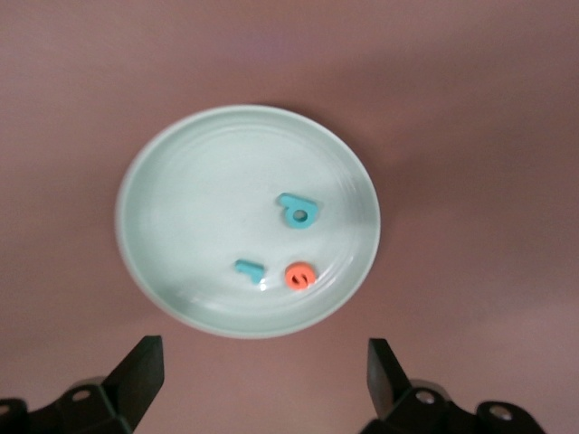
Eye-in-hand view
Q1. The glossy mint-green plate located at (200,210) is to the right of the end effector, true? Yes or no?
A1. No

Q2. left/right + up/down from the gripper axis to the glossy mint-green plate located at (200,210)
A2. 61 mm left, 52 mm up

